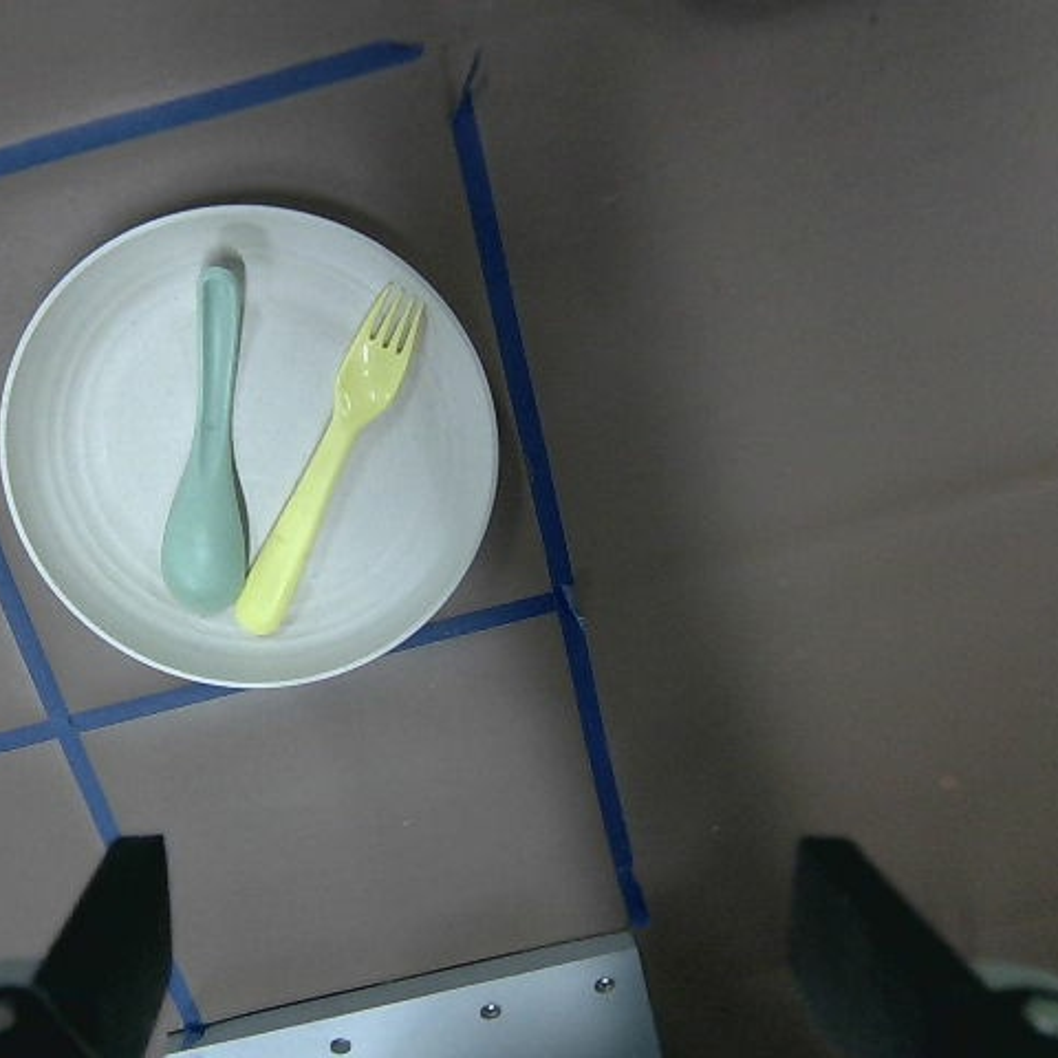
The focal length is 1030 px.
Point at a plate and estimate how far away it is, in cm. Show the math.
Position in the image: (100, 384)
Endpoints: (1, 446), (497, 446)
Apparent size = 497 - 1 = 496 px
Real size ~ 20.2 cm
Distance = focal length * real size / apparent size = 1030 * 20.2 / 496 = 41.9 cm
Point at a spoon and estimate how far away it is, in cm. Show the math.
Position in the image: (203, 534)
Endpoints: (203, 270), (203, 613)
Apparent size = 613 - 270 = 343 px
Real size ~ 14.5 cm
Distance = focal length * real size / apparent size = 1030 * 14.5 / 343 = 43.5 cm
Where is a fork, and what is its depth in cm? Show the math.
Position in the image: (384, 342)
Endpoints: (256, 634), (406, 293)
Apparent size = sqrt((406 - 256)**2 + (634 - 293)**2) = 373 px
Real size ~ 15.9 cm
Distance = focal length * real size / apparent size = 1030 * 15.9 / 373 = 43.9 cm
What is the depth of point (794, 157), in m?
0.402
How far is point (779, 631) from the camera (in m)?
0.472
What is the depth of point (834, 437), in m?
0.442
